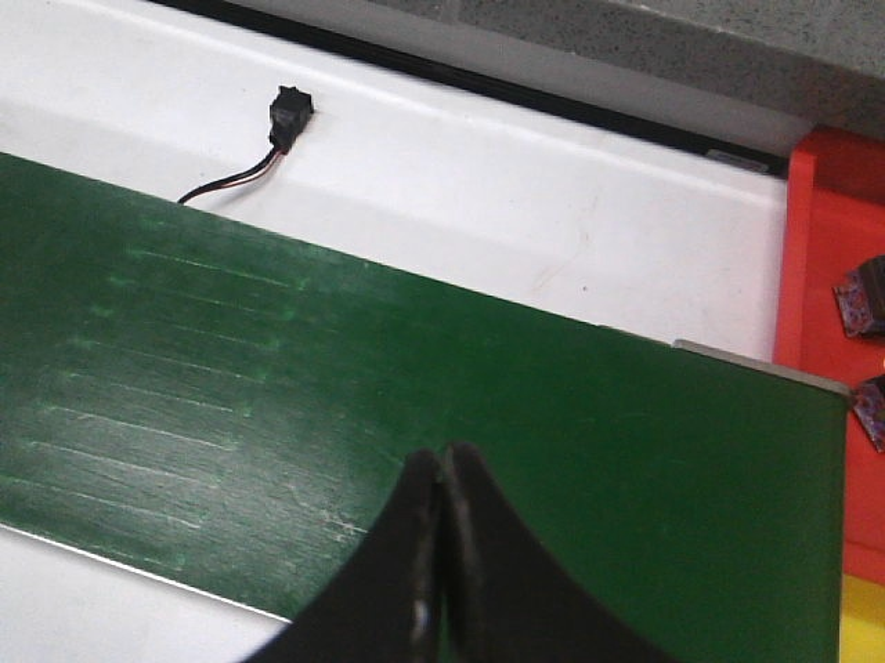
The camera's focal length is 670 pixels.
- Please estimate the fingertips' distance from the red plastic tray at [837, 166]. I need it in centimetres. Tell me briefly.
- Close to 38.0 centimetres.
